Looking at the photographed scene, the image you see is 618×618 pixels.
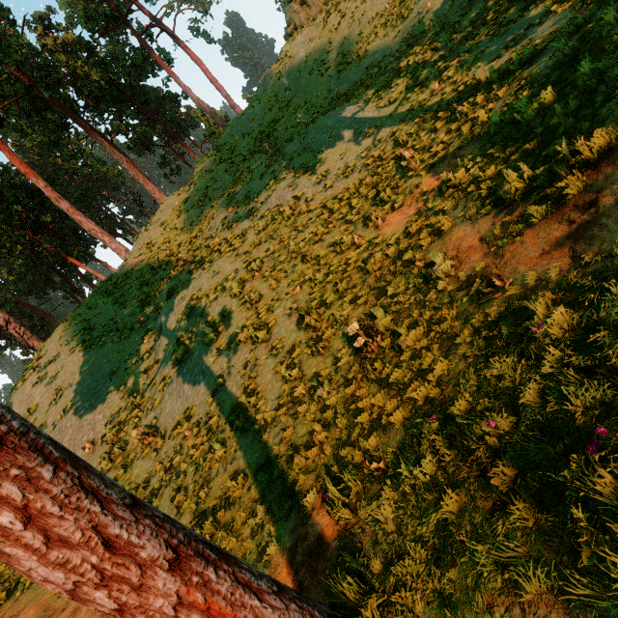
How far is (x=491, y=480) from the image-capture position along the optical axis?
284 centimetres

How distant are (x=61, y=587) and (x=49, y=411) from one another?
16.3 metres

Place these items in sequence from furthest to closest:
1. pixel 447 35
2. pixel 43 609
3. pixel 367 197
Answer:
pixel 447 35 > pixel 367 197 > pixel 43 609

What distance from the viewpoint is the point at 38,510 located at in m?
1.94

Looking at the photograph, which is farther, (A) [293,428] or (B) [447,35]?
(B) [447,35]

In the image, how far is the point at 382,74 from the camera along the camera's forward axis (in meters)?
15.8

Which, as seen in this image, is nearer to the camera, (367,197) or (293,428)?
(293,428)

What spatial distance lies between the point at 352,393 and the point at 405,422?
137 cm

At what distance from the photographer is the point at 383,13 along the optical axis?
1973 cm

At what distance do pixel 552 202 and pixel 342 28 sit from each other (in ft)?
84.6

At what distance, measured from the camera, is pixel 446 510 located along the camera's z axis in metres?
3.12

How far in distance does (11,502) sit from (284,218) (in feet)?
41.3

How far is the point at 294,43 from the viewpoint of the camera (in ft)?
83.7

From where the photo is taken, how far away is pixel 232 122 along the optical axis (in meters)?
28.9

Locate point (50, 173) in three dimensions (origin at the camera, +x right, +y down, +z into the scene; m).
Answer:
(-42.40, -22.27, 50.72)

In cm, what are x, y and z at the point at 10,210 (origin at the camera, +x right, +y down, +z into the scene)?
(-2909, -954, 3008)

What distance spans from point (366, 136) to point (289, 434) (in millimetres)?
12934

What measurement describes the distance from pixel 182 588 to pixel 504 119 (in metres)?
10.0

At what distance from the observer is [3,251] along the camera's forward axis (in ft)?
102

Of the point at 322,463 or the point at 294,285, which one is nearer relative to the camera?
the point at 322,463

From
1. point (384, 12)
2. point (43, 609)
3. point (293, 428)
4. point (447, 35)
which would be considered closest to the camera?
point (293, 428)

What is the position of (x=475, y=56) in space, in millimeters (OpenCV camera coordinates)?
(6321, -9583, 11727)

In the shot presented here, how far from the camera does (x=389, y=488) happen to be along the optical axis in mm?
3865
